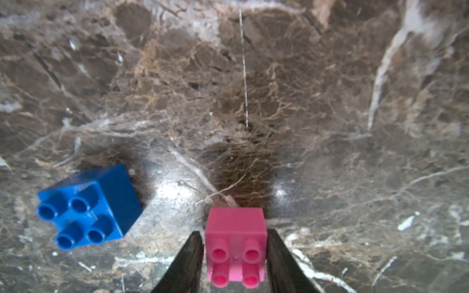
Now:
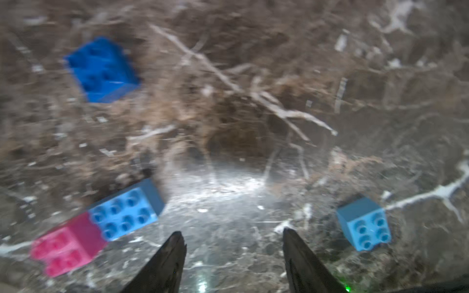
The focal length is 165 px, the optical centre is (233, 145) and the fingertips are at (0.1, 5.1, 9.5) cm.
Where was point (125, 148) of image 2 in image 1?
[111, 267]
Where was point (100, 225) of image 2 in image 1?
out of view
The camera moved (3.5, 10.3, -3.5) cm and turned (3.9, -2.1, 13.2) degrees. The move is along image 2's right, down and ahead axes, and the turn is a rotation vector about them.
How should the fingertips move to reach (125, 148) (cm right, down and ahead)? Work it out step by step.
In image 1: (111, 267)
Lens distortion: small
With the camera's turn undone = (111, 267) rotated by (-3.9, 2.1, -13.2) degrees = (146, 308)
Parallax in y = 308 - 148 = 160 px
Pixels from centre = 308 - 145 = 163 px
Depth = (focal length * move down - pixels from centre * move ahead) / parallax = (165 * 10.3 - 163 * (-3.5)) / 160 = (1699.5 - (-570.5)) / 160 = 2270 / 160 = 14.2 cm
Right of the camera = (x - centre x) * depth / focal length = (125 - 233) * 14.2 / 165 = -9.3 cm
Down from the camera = (y - centre y) * depth / focal length = (148 - 145) * 14.2 / 165 = 0.3 cm
From the fingertips = (right, down, depth) - fingertips = (-9.3, 0.3, 14.2) - (0.1, 5.1, 9.5) = (-9.4, -4.8, 4.7) cm
Between the fingers? no
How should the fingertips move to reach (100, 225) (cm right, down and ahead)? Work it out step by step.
In image 1: out of view, so can't triangulate
Depth: about 13.8 cm
Right of the camera: about -11.2 cm
Down from the camera: about 6.3 cm
From the fingertips = (right, down, depth) - fingertips = (-11.2, 6.3, 13.8) - (0.1, 5.1, 9.5) = (-11.3, 1.2, 4.3) cm
Between the fingers? no
